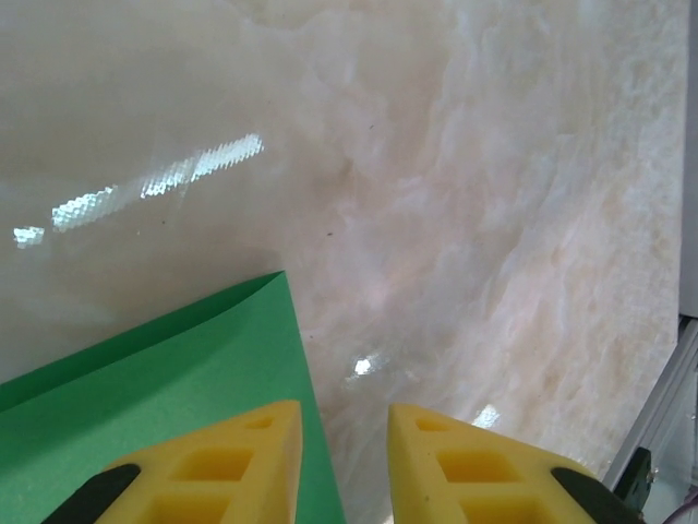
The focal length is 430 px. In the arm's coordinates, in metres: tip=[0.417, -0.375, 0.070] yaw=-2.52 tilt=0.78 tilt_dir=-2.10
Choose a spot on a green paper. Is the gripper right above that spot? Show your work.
Green paper: at (221, 357)
Spot straight below the gripper: (238, 360)
Offset right in the image ≈ -0.005 m
Offset up in the image ≈ 0.001 m
Image right, in the arm's axes = (cos(yaw), sin(yaw)) = (cos(-2.52), sin(-2.52)) = (-0.813, -0.582)
Image up, in the arm's axes = (-sin(yaw), cos(yaw)) = (0.582, -0.813)
Move = offset right × image right + offset up × image up = -0.005 × (-0.813, -0.582) + 0.001 × (0.582, -0.813) = (0.005, 0.002) m
Goal = tip + move = (0.417, -0.375) + (0.005, 0.002) = (0.422, -0.373) m
Length of the move = √(0.005² + 0.002²) = 0.005 m
Lined up (within 0.02 m)? 0.005 < 0.02, so yes
